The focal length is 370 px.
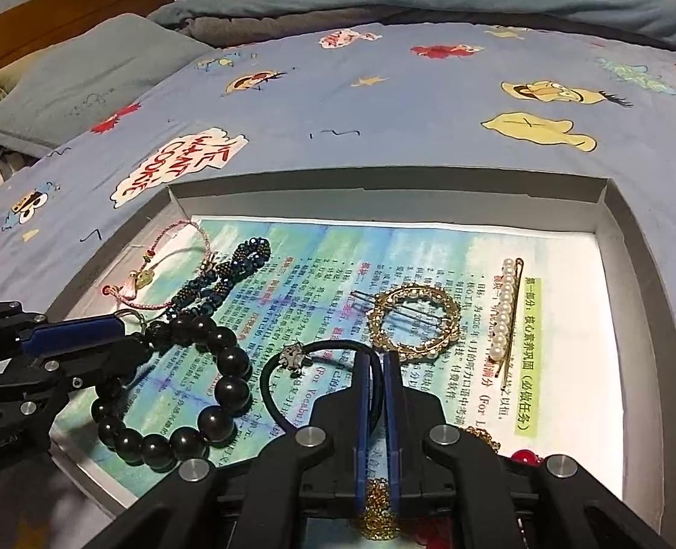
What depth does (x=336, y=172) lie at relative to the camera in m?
0.20

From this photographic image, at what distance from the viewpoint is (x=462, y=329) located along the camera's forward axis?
0.482ft

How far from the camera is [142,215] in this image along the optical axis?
24.4cm

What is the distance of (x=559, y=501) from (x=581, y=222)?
0.15 metres

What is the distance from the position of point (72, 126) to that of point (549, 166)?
0.84 m

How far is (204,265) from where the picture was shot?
0.726 feet

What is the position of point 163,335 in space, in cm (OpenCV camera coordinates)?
(-9.1, 3.1, 17.7)

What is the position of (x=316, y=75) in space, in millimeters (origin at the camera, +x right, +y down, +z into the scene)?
(-39, -311, 524)

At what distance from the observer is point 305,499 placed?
6.5cm

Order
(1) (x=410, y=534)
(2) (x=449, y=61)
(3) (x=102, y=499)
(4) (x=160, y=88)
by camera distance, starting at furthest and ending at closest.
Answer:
(4) (x=160, y=88) → (2) (x=449, y=61) → (3) (x=102, y=499) → (1) (x=410, y=534)

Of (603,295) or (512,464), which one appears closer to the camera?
(512,464)

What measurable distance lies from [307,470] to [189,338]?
0.12 m

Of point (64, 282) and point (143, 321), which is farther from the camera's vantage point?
point (64, 282)

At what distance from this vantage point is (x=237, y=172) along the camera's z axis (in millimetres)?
314

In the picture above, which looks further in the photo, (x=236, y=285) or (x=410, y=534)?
(x=236, y=285)

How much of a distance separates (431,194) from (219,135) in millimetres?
310

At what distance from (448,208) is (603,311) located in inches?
3.77

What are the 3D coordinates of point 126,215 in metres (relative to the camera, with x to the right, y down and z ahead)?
(-0.198, -0.054, 0.303)

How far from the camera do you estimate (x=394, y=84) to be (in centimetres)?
42.4

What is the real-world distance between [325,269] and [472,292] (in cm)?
7.6

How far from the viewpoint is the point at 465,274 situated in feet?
0.55

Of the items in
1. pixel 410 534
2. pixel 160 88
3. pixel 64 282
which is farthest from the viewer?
pixel 160 88

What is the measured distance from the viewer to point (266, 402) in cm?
14.3
